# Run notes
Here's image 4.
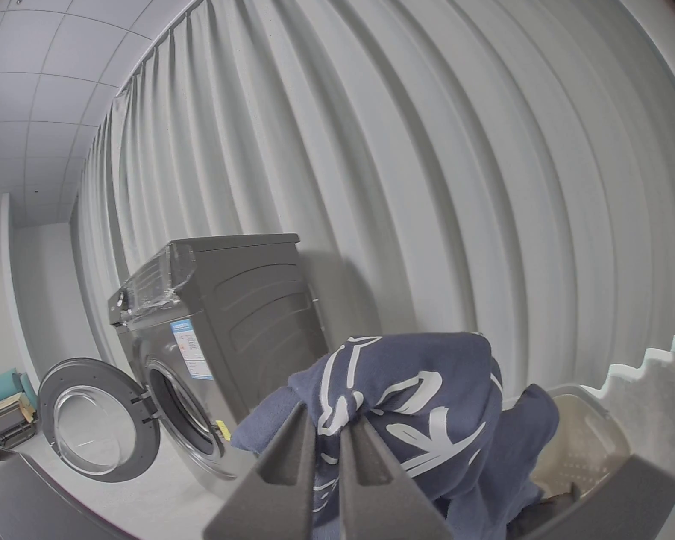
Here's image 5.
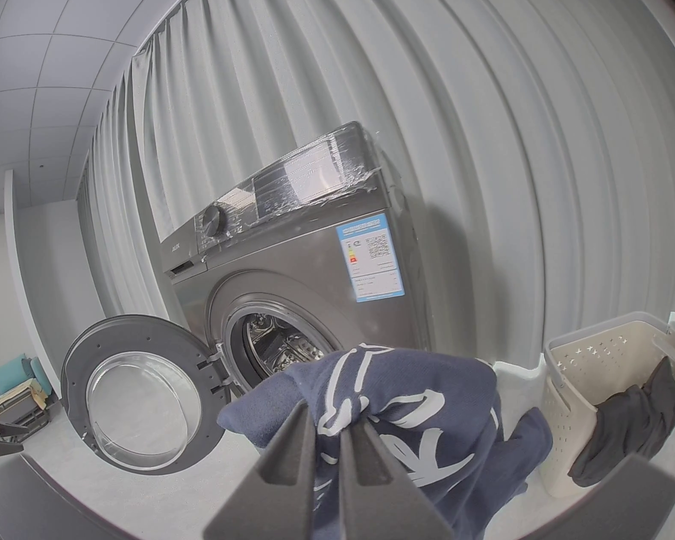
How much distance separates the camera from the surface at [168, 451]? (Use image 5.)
37.7 cm
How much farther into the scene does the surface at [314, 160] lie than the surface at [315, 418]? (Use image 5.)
21.4 cm
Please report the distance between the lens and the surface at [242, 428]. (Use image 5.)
7.8 cm
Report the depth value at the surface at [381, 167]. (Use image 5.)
27.5 cm
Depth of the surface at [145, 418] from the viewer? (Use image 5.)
36.2 cm
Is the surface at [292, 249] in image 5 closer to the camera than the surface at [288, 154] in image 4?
yes
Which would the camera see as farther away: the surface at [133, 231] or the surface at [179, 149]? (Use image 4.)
the surface at [133, 231]
